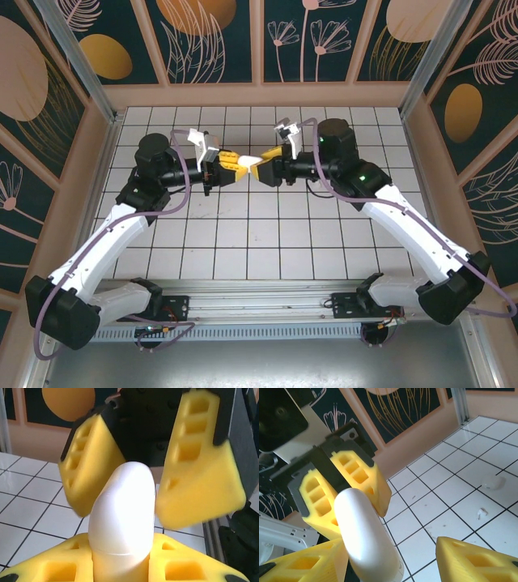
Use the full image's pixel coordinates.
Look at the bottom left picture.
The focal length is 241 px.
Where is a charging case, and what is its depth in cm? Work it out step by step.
Location: (121, 539)
Edge pixels: (88, 532), (153, 535)
Span in pixels = √((153 − 88)² + (535 − 532)²) = 65 px
Actual span ≈ 2.1 cm
Distance from the camera = focal length × actual span ÷ span in pixels = 241 × 2.1 ÷ 65 = 7.8 cm
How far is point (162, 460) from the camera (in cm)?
18.3
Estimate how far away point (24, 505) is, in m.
0.62
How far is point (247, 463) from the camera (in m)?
0.11
